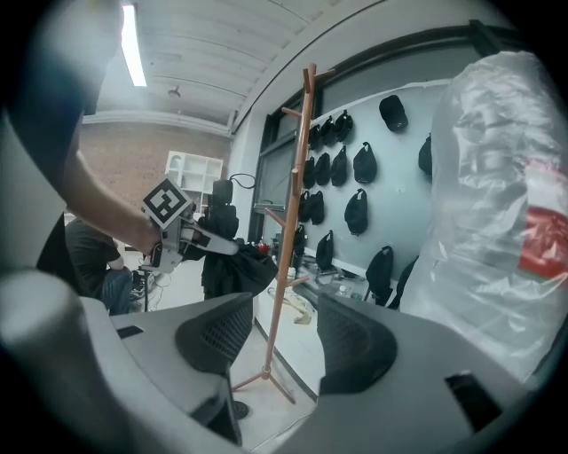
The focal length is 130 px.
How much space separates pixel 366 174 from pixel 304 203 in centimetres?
52.2

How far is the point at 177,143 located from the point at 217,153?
0.854 meters

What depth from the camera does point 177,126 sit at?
186.1 cm

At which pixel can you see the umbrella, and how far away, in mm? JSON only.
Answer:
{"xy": [246, 272], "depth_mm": 260}

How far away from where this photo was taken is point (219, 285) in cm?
24.1

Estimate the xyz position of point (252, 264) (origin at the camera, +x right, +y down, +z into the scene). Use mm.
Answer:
(-67, 77, 267)

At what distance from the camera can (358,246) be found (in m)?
0.778

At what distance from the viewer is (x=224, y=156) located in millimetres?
2569

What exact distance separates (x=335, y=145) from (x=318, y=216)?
58.7 centimetres

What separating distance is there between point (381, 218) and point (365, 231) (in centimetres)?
12.5

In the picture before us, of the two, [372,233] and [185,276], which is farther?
[185,276]

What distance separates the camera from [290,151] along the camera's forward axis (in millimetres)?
1348

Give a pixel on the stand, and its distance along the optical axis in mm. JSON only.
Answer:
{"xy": [287, 239], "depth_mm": 437}

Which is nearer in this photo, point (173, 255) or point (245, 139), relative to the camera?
point (173, 255)

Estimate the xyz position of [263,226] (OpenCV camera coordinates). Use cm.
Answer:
(-35.0, -1.2, 211.0)

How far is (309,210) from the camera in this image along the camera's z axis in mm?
1005

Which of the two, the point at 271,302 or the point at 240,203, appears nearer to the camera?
the point at 271,302

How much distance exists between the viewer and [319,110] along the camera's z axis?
3.842 feet

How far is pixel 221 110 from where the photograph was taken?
6.635ft
